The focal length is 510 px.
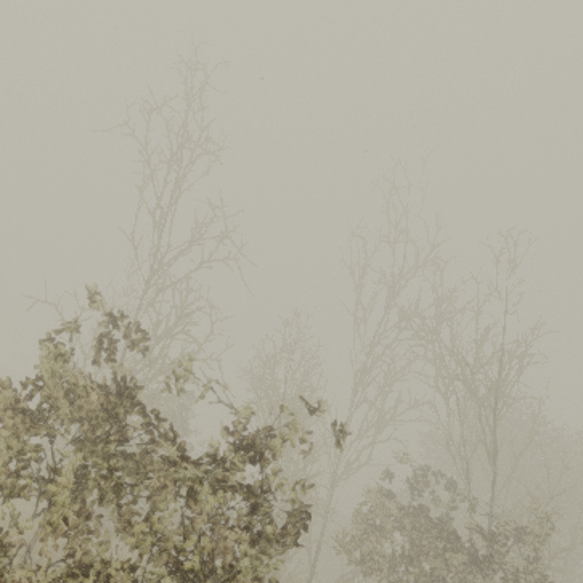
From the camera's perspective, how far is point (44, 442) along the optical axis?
69.4 feet

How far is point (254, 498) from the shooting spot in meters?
5.53

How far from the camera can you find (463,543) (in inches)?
483

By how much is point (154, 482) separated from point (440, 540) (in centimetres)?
859

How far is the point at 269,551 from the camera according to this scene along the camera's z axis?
18.3 ft

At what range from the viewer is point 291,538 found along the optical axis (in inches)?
227

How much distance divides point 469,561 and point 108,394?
9095 mm

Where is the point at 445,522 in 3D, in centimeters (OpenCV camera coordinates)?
(340, 519, 1261)

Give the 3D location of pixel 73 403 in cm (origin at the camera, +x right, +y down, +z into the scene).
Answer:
(-260, 131, 597)

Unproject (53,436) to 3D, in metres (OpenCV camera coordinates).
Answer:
(-2.71, 1.62, 5.73)

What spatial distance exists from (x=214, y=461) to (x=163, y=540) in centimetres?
95

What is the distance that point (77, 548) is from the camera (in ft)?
16.8

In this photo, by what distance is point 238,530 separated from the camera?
17.7 feet

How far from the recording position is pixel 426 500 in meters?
28.0

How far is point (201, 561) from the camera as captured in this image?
500cm
